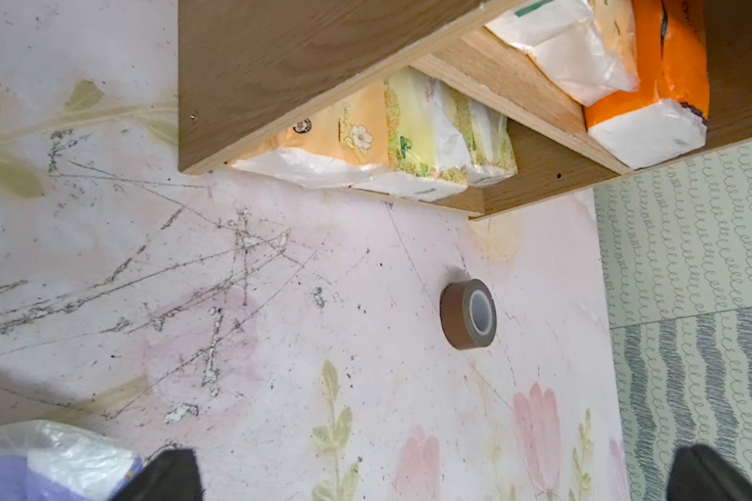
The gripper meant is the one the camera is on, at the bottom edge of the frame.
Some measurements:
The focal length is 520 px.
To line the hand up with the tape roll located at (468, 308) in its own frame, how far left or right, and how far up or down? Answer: Right by 30 mm, then down by 213 mm.
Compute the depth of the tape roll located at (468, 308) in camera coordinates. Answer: Around 461 mm.
